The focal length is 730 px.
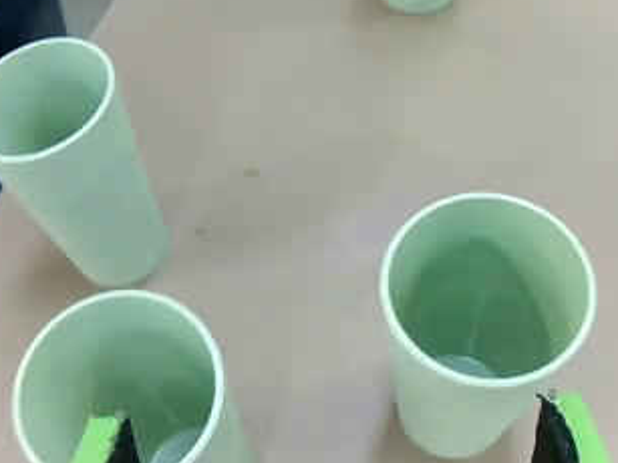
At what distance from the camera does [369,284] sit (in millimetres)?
473

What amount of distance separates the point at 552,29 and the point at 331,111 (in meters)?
0.207

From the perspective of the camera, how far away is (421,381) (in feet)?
0.951

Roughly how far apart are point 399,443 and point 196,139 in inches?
10.80

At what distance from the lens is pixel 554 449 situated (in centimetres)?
12.3

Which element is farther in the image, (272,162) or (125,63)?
(125,63)

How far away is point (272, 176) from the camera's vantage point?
0.527 meters

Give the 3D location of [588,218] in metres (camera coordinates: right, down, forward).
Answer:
(0.195, -0.008, 0.484)

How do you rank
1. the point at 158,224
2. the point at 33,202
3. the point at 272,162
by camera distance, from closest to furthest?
the point at 33,202 → the point at 158,224 → the point at 272,162

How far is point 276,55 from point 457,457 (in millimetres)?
351

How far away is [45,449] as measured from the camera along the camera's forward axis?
28.2 centimetres

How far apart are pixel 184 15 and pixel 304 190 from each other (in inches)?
8.90

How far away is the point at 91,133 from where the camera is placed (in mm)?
357

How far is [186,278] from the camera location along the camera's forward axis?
48.7cm

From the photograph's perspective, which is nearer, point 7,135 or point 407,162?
point 7,135

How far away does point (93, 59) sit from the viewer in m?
0.382

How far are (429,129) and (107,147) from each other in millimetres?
255

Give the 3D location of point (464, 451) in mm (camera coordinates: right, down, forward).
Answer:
(87, 122, 389)

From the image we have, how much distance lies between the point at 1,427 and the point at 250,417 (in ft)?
0.546

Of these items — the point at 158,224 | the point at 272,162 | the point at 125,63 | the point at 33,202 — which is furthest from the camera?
the point at 125,63

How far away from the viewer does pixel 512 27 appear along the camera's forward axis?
58.5cm

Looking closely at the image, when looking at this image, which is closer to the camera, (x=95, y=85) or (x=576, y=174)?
(x=95, y=85)

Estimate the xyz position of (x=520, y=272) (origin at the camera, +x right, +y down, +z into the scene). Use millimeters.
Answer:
(102, 20, 341)
